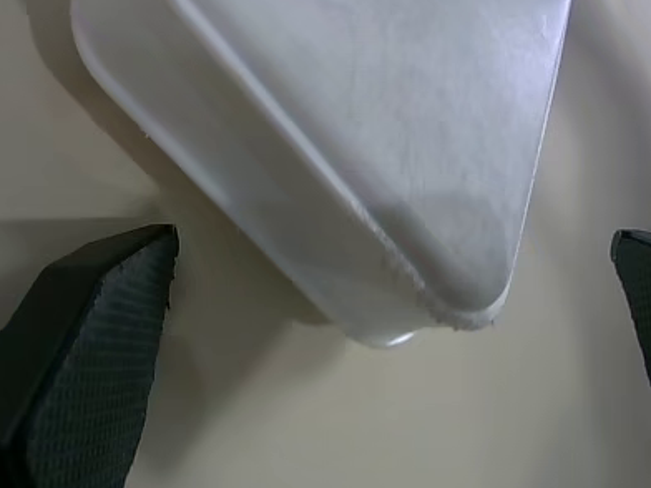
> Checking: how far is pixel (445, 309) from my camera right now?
9.6 centimeters
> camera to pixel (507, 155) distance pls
11.4 centimeters
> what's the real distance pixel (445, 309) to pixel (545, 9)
10.0 centimeters
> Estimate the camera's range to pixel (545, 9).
15.9 centimeters
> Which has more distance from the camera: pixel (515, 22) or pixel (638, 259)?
Pixel (515, 22)
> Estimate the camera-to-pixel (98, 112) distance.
9.8 centimeters
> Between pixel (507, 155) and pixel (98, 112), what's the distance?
6.8 centimeters
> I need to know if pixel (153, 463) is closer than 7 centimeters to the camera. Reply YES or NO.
NO
